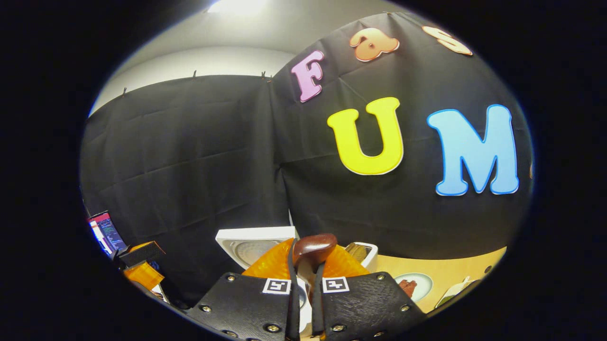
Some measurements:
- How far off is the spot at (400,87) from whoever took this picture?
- ~0.342 m
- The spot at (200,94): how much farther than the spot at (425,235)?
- ~0.398 m
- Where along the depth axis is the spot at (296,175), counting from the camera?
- ~0.884 m
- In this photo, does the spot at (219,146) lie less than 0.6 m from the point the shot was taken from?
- No
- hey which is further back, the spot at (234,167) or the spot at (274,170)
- The spot at (274,170)
